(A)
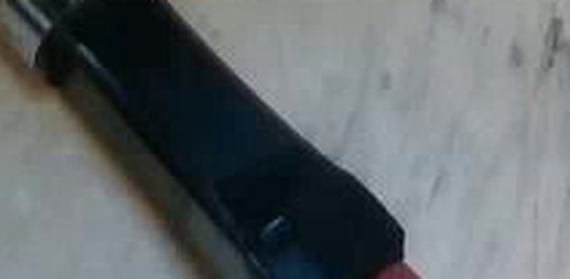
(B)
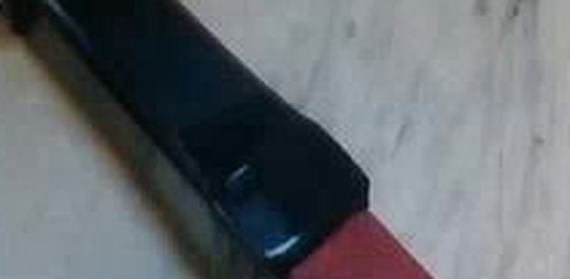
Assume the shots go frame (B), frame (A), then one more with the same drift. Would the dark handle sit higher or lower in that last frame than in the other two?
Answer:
Lower
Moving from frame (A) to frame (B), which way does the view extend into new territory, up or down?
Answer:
Down
